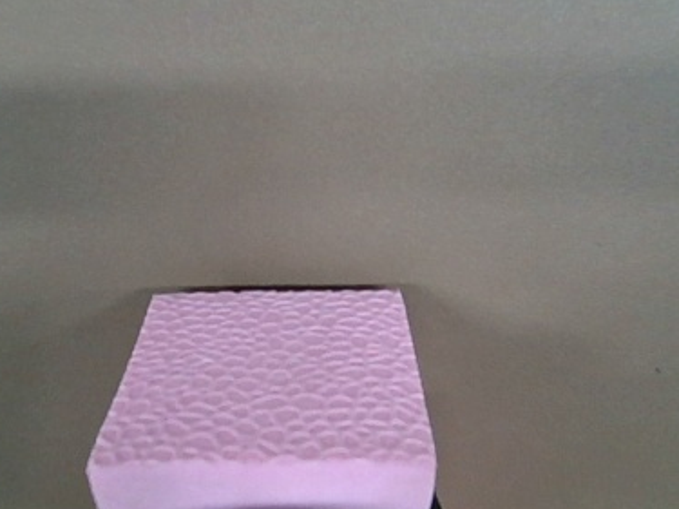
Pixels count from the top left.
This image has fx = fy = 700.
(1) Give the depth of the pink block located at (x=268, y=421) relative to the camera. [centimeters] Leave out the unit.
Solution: 12.6
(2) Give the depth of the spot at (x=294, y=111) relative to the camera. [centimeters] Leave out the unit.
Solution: 16.4
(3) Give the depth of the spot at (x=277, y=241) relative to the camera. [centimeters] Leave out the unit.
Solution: 17.6
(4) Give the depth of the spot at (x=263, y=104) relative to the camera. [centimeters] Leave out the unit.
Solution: 16.3
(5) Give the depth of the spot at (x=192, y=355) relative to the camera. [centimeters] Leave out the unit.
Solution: 14.4
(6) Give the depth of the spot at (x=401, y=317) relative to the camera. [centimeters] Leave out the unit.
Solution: 16.0
